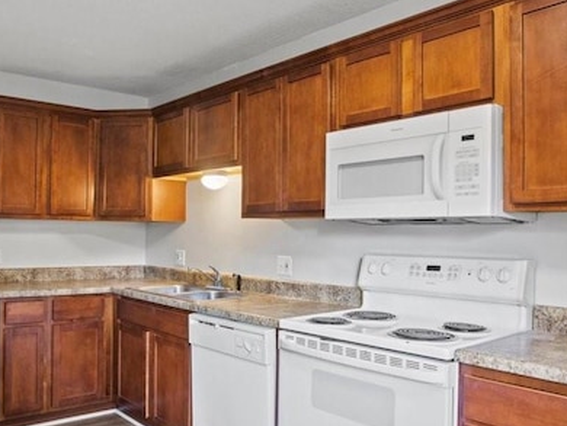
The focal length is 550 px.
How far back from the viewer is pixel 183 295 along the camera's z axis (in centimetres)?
362

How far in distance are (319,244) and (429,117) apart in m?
1.13

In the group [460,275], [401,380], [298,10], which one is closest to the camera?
[401,380]

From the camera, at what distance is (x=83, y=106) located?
4.36 meters

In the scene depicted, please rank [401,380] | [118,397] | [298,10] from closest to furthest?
[401,380] → [298,10] → [118,397]

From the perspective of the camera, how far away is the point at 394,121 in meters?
2.52

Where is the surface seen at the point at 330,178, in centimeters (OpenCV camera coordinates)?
(22, -17, 273)

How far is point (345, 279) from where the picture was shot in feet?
10.2

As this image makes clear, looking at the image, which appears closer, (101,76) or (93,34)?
(93,34)

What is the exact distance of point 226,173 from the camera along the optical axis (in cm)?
375

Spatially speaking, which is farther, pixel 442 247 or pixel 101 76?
pixel 101 76

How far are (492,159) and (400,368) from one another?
85cm

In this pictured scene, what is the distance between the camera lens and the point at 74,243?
4245mm

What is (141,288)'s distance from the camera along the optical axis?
3618mm

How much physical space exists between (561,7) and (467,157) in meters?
0.58

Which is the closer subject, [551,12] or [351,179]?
[551,12]

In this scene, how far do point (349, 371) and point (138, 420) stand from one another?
192cm

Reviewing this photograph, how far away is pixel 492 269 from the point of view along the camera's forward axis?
244cm

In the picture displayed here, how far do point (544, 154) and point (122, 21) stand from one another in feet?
7.24

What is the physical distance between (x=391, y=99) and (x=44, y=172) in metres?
2.51

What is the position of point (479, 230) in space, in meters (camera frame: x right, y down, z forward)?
(0.85, 0.08, 2.56)

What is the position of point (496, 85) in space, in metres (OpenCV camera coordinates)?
(0.79, -0.48, 2.22)

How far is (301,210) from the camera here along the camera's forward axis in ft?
9.66
